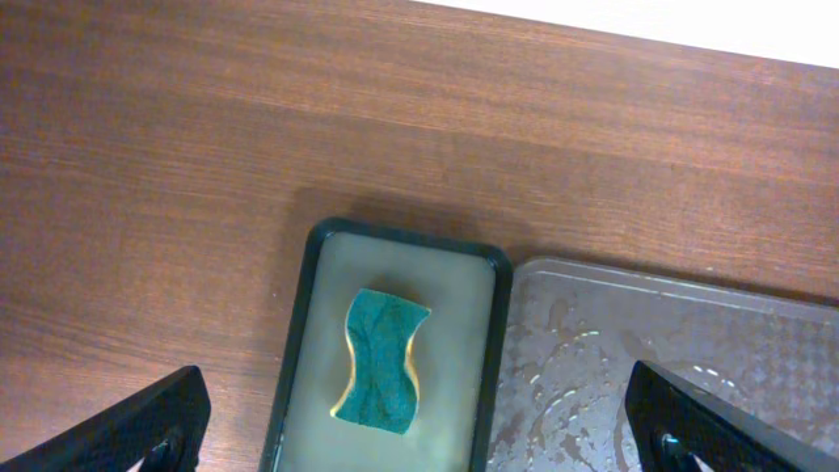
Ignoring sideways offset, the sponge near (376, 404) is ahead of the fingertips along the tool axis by 197 millimetres.
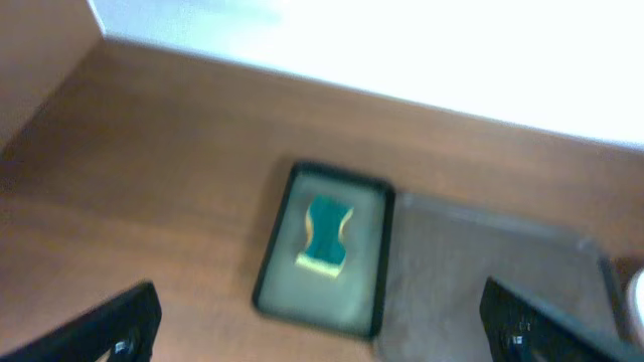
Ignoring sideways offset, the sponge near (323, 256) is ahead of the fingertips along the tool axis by 329 millimetres.
